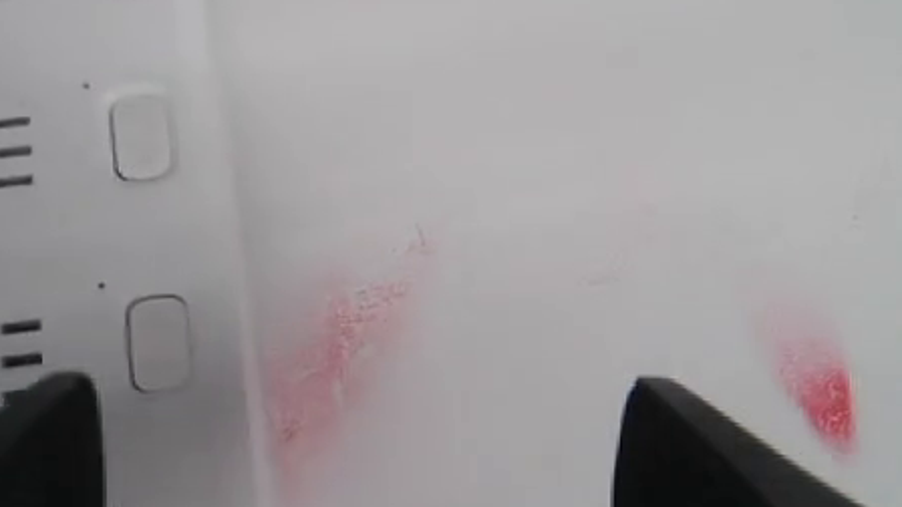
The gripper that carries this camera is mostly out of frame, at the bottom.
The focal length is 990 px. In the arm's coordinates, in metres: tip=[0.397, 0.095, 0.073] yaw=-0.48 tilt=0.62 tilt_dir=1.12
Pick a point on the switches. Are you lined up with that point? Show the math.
Switches: pixel (156, 343)
Spot straight below the gripper: (350, 492)
Error right in the image ≈ -0.038 m
Error up in the image ≈ 0.028 m
Image right, in the arm's axes = (cos(yaw), sin(yaw)) = (cos(-0.48), sin(-0.48)) = (0.887, -0.462)
Image up, in the arm's axes = (-sin(yaw), cos(yaw)) = (0.462, 0.887)
Move = error right × image right + error up × image up = -0.038 × (0.887, -0.462) + 0.028 × (0.462, 0.887) = (-0.021, 0.042) m
Target = tip + move = (0.397, 0.095) + (-0.021, 0.042) = (0.376, 0.137) m
Distance to move = √((-0.021)² + 0.042²) = 0.047 m
Lined up (within 0.02 m)? 0.047 ≥ 0.02, so no
